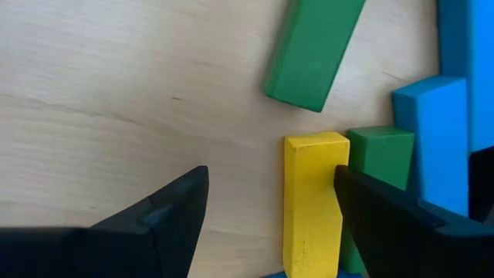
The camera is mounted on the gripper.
If the green block located at <388, 157> were pulled directly toward the yellow bar located at <313, 198>, would it move to the left or right in the image? Answer: left
Which half of a mirrored copy of this photo contains the green block located at <388, 157>, left or right? Answer: left
